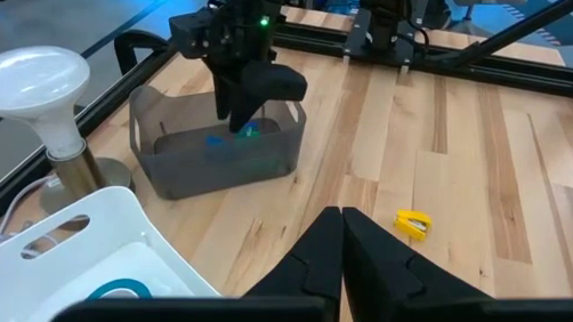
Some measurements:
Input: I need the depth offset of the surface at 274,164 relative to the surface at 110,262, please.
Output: 2.7 in behind.
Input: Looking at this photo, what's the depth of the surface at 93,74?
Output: Estimated at 87.1 in.
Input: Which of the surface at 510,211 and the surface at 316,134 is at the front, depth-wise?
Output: The nearer one is the surface at 510,211.
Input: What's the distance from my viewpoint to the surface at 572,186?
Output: Estimated at 18.4 in.
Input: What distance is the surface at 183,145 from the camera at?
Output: I'd estimate 20.2 in.
